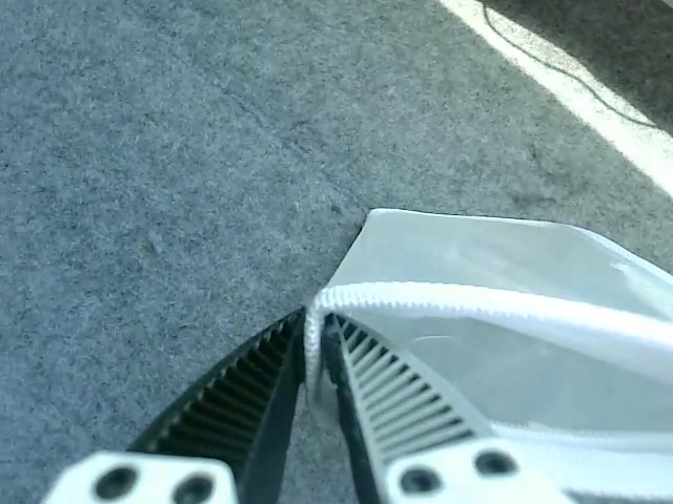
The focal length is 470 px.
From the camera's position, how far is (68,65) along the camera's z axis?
32.5cm

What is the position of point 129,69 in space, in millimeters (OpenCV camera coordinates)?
(-143, -124, 328)

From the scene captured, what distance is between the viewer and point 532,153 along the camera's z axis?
33.6 centimetres

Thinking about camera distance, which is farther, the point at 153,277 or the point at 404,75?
the point at 404,75

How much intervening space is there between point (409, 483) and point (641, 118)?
374mm

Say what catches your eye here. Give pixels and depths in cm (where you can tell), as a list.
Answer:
- white pouch (494, 263)
- grey tabletop (159, 156): 31.3 cm

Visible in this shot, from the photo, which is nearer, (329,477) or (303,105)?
(329,477)

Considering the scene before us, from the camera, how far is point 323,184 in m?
0.317

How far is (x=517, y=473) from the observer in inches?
2.93

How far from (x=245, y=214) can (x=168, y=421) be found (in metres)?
0.227

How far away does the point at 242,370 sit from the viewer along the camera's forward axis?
0.109m

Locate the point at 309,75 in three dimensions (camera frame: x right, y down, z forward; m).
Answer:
(-0.019, -0.125, 0.338)

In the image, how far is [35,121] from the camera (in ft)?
1.024

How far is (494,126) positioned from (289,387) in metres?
0.284

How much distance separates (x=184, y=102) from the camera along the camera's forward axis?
32.5 cm

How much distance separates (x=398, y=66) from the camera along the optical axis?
1.133ft

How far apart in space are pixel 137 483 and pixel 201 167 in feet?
0.869
